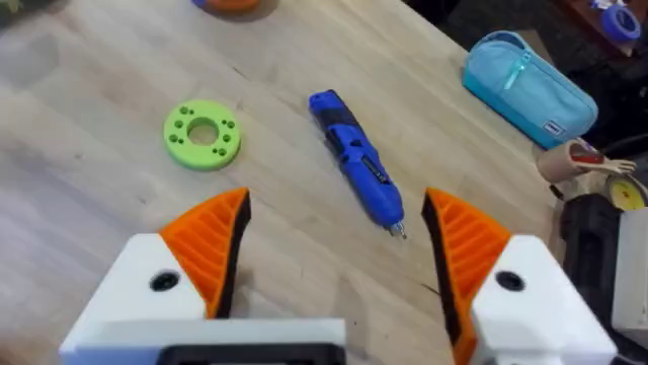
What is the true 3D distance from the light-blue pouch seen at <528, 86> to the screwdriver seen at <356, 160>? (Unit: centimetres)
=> Somewhere around 34.1 centimetres.
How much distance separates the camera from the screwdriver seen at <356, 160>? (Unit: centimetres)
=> Looks like 47.5 centimetres.
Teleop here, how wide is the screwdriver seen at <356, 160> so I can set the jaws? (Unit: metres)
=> That'd be about 0.052 metres.
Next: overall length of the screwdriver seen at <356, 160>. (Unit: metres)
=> That's around 0.230 metres.
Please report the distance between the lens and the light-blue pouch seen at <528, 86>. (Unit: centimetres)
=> Close to 60.4 centimetres.
